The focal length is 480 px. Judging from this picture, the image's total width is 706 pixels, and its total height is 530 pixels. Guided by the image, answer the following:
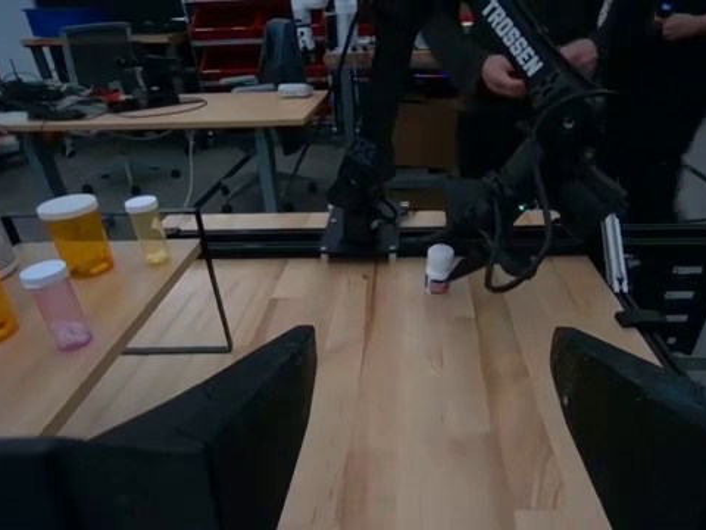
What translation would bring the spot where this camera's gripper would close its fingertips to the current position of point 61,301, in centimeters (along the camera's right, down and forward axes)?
(-22.1, 0.5, 23.9)

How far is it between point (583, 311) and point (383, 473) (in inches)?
14.19

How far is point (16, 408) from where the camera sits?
1.024 ft

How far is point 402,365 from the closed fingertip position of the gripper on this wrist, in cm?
44.5

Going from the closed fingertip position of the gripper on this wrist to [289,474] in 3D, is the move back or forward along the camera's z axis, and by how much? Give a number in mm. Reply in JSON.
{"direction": "back", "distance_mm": 18}

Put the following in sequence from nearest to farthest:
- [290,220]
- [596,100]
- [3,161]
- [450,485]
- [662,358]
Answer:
1. [450,485]
2. [596,100]
3. [662,358]
4. [290,220]
5. [3,161]

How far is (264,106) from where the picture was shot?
2.465 meters

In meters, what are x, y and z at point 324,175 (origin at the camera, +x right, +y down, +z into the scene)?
(-0.202, -0.650, 3.531)

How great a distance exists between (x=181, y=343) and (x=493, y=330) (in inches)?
15.32

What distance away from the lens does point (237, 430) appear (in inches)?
2.62

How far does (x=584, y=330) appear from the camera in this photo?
57.3 cm

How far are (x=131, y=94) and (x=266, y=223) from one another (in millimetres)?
2150

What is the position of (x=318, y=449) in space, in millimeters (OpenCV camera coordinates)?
(-32, 173, 447)

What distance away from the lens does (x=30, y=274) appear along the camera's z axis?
0.340 metres

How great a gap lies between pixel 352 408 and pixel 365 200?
0.331m

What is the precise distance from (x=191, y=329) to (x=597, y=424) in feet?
2.004

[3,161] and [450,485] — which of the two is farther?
[3,161]

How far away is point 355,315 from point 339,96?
2.069 metres

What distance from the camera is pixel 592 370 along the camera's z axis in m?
0.085

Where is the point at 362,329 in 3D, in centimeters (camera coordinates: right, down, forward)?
(1.3, 8.2, 61.1)

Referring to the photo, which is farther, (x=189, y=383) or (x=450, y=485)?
(x=189, y=383)

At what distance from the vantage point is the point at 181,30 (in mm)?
4354

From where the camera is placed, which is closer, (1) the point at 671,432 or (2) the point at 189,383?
(1) the point at 671,432

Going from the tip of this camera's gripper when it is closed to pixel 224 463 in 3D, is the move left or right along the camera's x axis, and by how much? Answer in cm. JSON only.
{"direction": "left", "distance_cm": 3.7}

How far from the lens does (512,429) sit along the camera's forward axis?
0.447 metres

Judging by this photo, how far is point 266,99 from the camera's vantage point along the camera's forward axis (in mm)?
2622

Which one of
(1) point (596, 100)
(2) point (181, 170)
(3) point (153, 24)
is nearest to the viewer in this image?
(1) point (596, 100)
